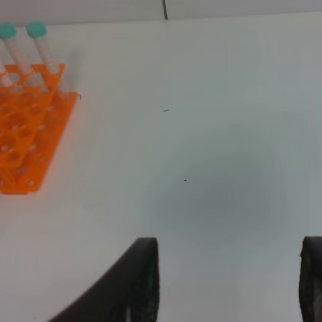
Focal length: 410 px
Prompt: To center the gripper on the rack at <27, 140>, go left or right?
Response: Left

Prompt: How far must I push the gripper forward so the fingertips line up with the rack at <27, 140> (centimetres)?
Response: Approx. 32.5 cm

